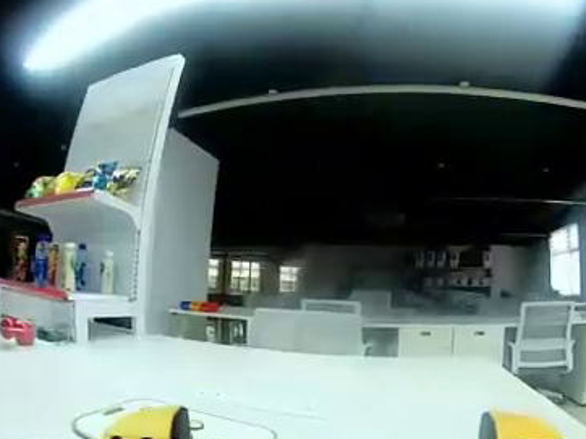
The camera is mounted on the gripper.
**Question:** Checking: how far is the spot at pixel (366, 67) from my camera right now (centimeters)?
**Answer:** Approximately 274.2 cm.

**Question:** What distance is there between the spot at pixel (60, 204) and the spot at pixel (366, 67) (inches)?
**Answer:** I get 100.6 in.

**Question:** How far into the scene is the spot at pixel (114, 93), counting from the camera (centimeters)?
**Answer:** Maybe 161.2 cm.

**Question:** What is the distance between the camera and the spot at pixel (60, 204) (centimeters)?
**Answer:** It's about 118.1 cm away.

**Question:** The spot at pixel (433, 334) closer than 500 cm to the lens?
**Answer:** yes

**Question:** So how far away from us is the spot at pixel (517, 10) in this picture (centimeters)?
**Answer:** Close to 175.7 cm.

